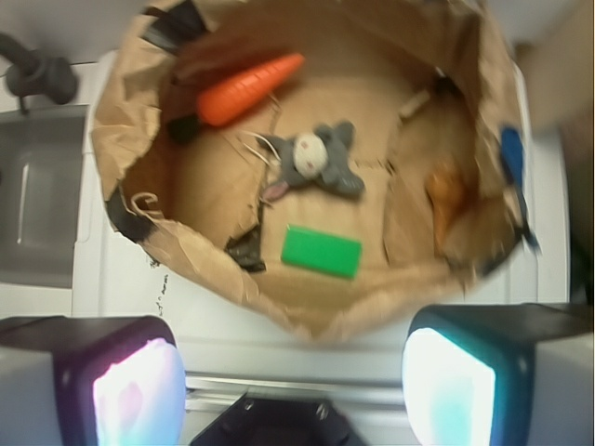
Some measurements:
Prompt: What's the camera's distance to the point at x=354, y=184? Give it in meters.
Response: Somewhere near 0.239 meters.

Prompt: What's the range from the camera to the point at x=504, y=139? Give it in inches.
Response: 6.2 inches, roughly.

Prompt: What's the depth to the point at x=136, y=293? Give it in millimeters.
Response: 267 millimeters.

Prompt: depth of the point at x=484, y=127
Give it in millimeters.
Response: 164 millimeters or so.

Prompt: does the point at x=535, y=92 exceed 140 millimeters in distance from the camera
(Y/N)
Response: Y

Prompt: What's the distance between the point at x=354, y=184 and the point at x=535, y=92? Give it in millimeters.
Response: I get 189 millimeters.

